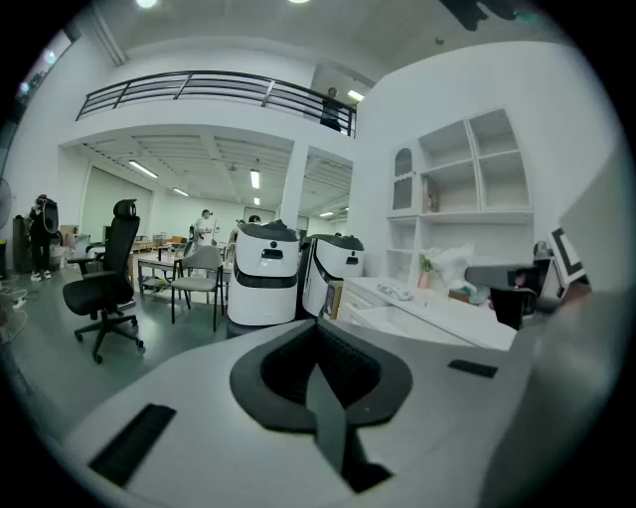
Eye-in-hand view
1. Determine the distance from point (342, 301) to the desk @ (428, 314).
about 0.61 m
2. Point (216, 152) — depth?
about 2.20 m
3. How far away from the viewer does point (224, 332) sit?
about 1.21 m
